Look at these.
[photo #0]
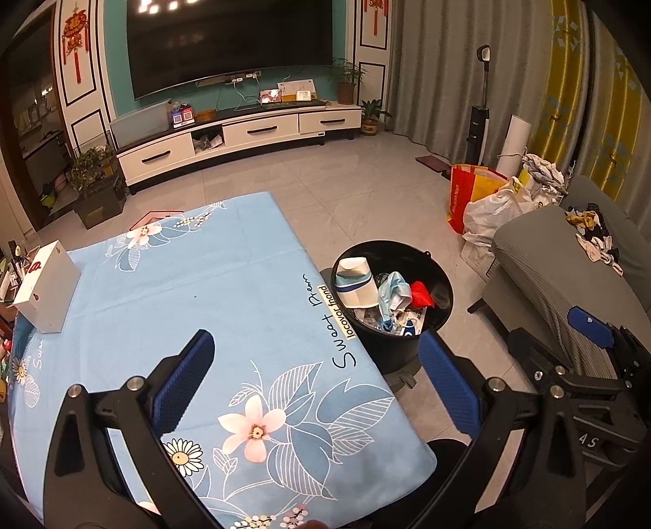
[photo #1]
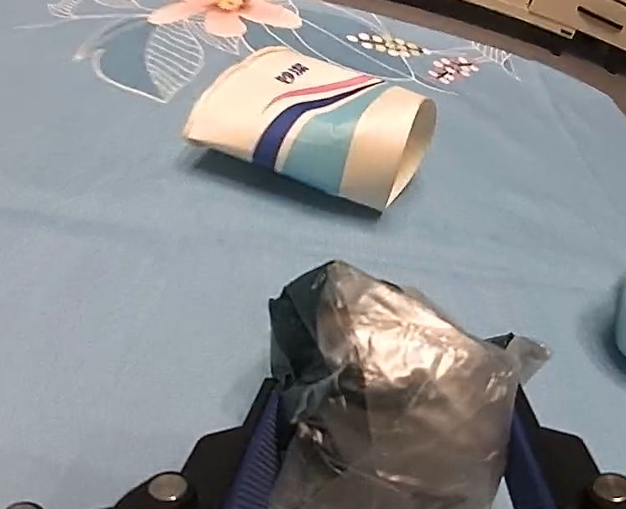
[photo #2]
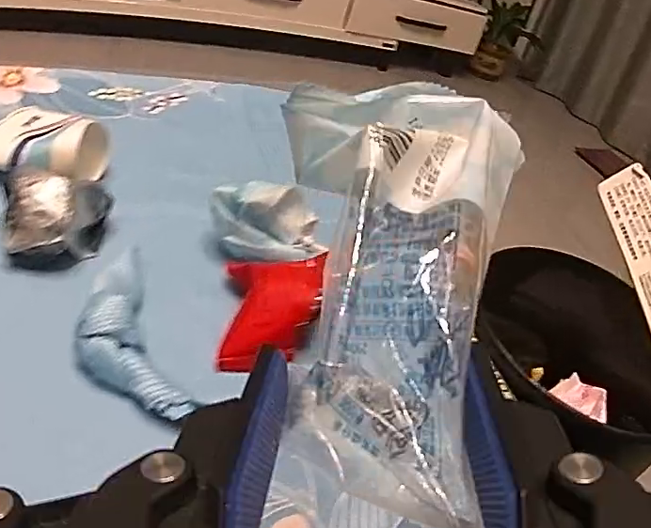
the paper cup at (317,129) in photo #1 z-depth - 190 mm
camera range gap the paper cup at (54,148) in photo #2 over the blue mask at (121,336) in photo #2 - 87 mm
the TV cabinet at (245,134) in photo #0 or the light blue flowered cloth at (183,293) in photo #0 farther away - the TV cabinet
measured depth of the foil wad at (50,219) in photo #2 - 324 mm
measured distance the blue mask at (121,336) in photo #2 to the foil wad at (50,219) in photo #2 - 96 mm
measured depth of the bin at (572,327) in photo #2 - 524 mm
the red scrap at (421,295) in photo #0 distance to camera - 426 mm
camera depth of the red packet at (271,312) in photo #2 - 322 mm
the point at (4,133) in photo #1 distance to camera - 206 mm
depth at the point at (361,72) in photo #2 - 2073 mm
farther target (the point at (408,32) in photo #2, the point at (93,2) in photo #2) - the point at (408,32) in photo #2
